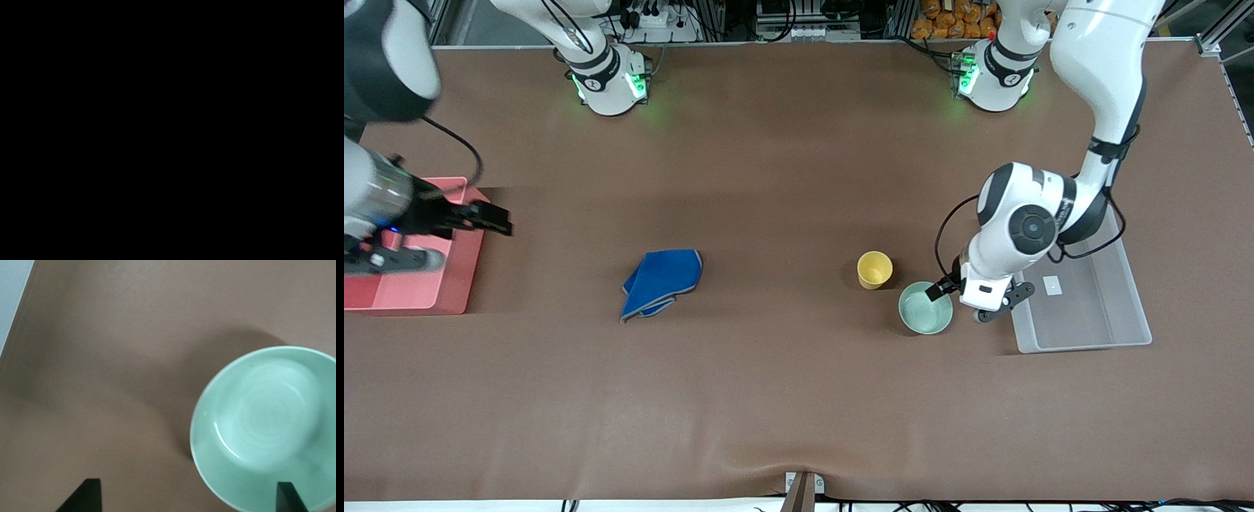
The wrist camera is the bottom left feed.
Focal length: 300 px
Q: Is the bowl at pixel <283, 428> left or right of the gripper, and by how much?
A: 6.7 cm to the right or so.
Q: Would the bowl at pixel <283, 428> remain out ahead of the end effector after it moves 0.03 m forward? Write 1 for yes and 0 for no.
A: 1
